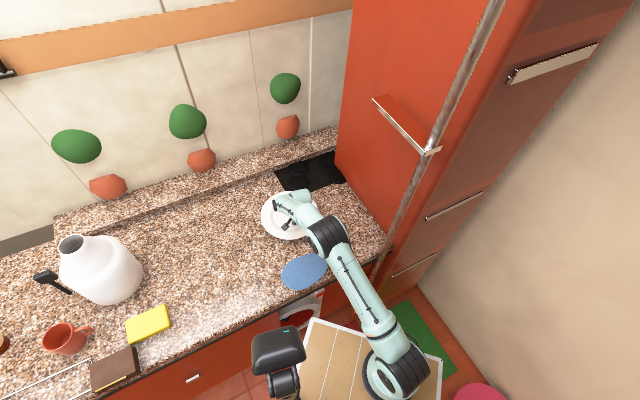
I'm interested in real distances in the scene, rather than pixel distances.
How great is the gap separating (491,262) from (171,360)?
1.433m

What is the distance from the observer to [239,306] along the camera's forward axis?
119.9 centimetres

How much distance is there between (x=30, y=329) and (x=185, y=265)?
540mm

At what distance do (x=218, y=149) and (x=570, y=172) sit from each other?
1.401 meters

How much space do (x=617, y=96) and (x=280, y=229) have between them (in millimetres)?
1184

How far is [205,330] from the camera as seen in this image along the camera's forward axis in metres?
1.143

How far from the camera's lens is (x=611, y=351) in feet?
3.772

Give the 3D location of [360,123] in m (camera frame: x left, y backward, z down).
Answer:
(-0.161, -1.259, -0.304)

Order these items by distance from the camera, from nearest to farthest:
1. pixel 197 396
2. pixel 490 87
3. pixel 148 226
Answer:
1. pixel 490 87
2. pixel 148 226
3. pixel 197 396

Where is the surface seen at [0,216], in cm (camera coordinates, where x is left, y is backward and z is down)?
(124.4, -123.2, 6.4)

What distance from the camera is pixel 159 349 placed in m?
1.100

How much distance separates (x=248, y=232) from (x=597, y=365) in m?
1.479

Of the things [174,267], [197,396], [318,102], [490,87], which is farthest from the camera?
[197,396]

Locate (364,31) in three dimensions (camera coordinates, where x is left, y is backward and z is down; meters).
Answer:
(-0.144, -1.027, -0.547)

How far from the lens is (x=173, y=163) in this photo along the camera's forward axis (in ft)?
4.732

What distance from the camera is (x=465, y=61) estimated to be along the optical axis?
0.640 metres

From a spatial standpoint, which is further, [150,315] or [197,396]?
[197,396]

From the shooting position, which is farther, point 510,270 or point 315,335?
point 510,270

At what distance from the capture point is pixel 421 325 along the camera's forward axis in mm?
2078

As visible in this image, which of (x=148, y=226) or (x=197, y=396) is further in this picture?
(x=197, y=396)

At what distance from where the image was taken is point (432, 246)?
161.3cm

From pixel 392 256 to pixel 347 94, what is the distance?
73.2 cm

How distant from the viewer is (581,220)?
1076 mm
